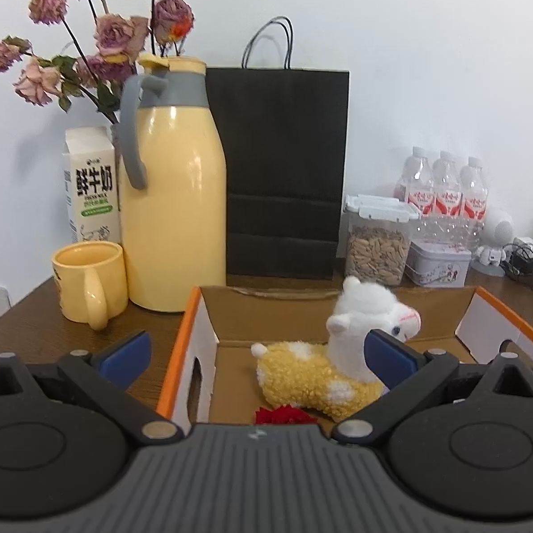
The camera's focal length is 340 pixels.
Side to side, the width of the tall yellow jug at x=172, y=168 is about 13 cm.
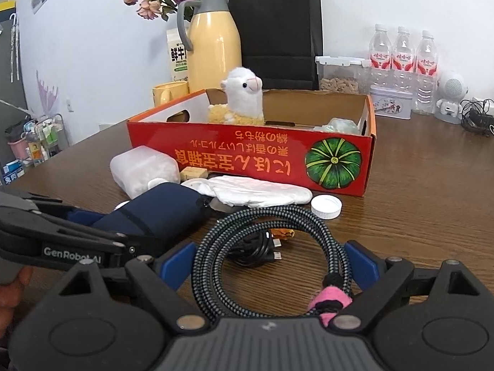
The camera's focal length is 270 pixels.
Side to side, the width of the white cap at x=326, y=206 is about 3 cm.
